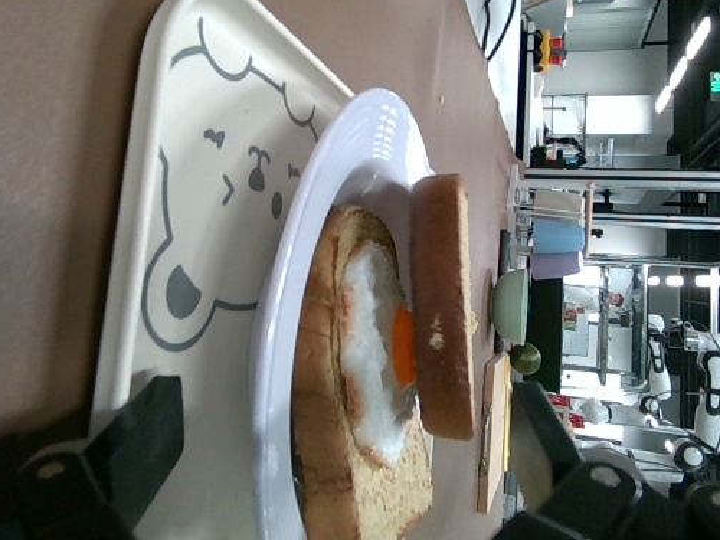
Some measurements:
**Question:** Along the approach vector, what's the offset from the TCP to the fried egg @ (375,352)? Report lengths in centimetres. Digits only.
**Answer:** 4

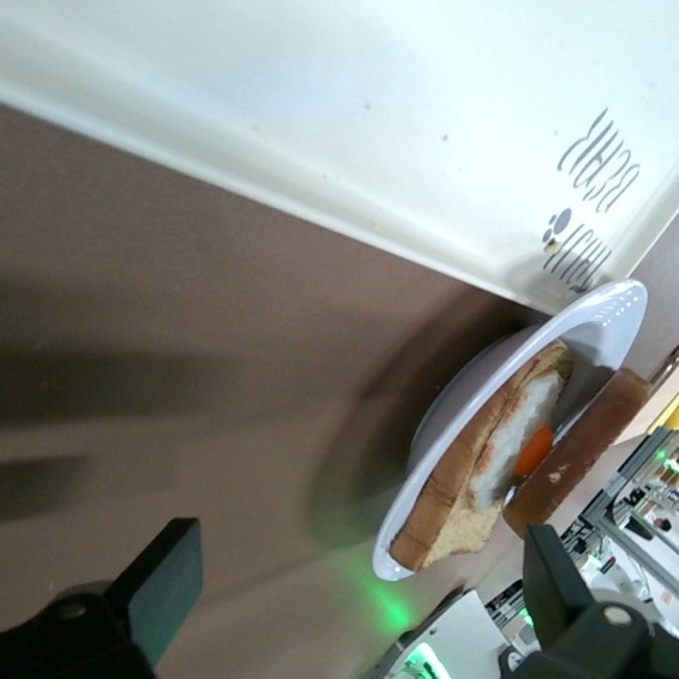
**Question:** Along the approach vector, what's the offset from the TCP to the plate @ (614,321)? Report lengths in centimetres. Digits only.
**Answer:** 16

